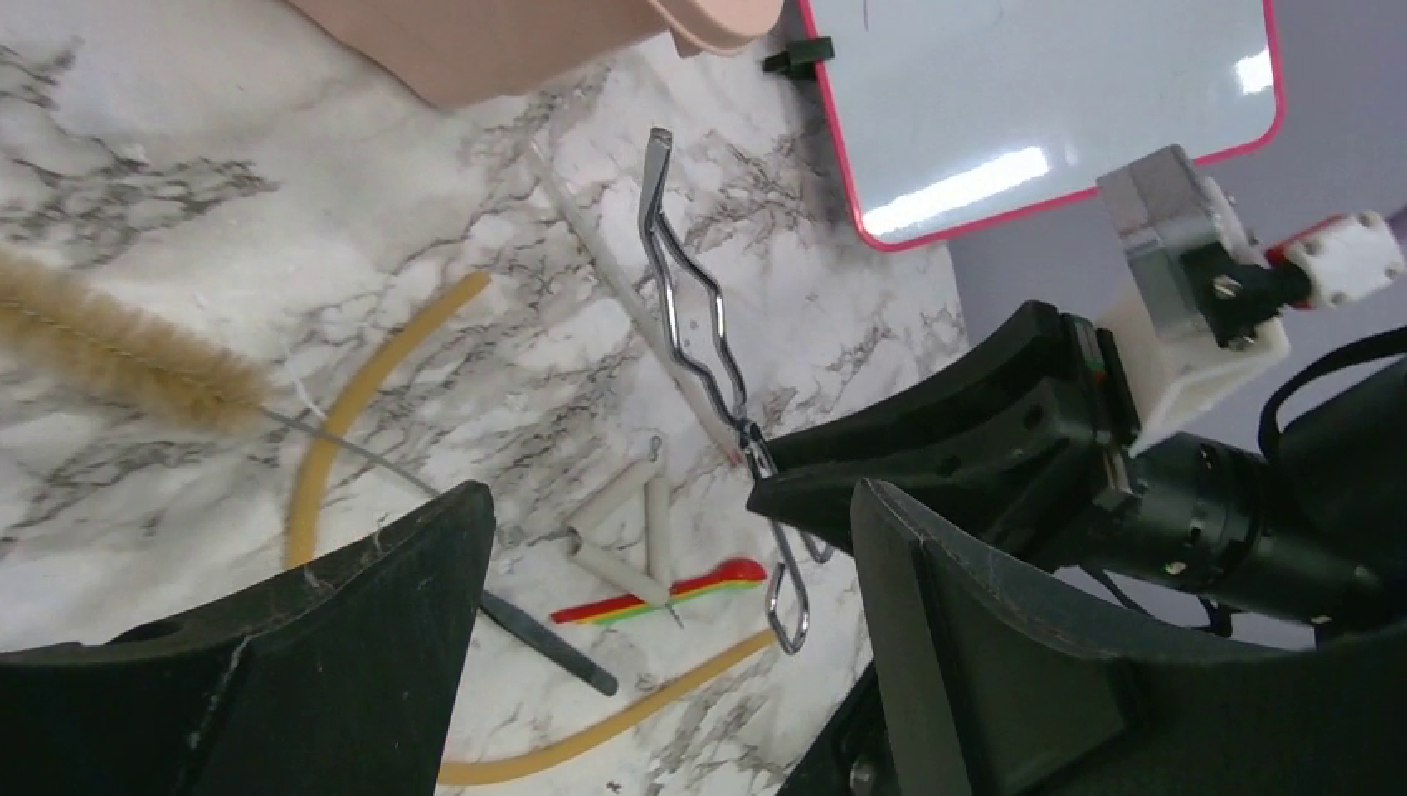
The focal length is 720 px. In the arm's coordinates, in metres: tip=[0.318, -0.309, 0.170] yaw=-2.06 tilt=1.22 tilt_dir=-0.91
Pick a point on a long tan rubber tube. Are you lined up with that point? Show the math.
Long tan rubber tube: at (339, 427)
Spot straight below the gripper: (350, 506)
Error right in the picture ~ -0.007 m
Error up in the picture ~ 0.027 m
Picture right, in the arm's axes = (cos(yaw), sin(yaw)) = (cos(-2.06), sin(-2.06)) = (-0.470, -0.883)
Picture up, in the arm's axes = (-sin(yaw), cos(yaw)) = (0.883, -0.470)
Move = error right * picture right + error up * picture up = -0.007 * (-0.470, -0.883) + 0.027 * (0.883, -0.470) = (0.027, -0.007) m
New position = tip + move = (0.318, -0.309) + (0.027, -0.007) = (0.345, -0.316) m
Distance to move = sqrt(0.027**2 + (-0.007)**2) = 0.028 m
Lined up (within 0.02 m)? 0.028 >= 0.02, so no
